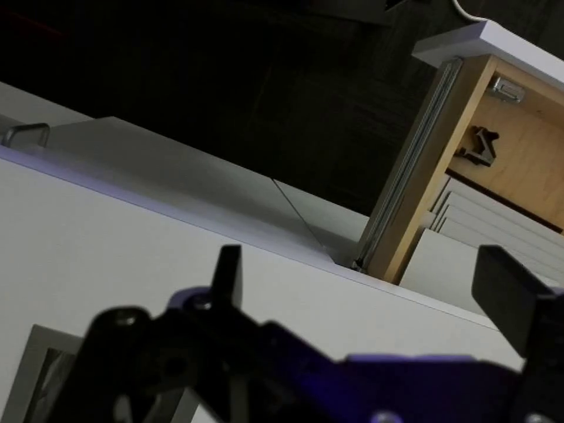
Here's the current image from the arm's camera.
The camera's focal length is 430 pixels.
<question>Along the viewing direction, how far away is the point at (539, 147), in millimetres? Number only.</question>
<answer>576</answer>
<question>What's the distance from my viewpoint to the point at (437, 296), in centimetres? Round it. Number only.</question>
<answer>49</answer>
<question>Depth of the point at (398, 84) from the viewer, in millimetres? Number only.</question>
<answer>1314</answer>
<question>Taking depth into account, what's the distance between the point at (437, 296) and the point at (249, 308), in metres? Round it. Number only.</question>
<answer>0.22</answer>
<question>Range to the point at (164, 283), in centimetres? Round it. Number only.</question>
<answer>38</answer>
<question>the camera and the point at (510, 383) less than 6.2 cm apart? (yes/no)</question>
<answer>no</answer>
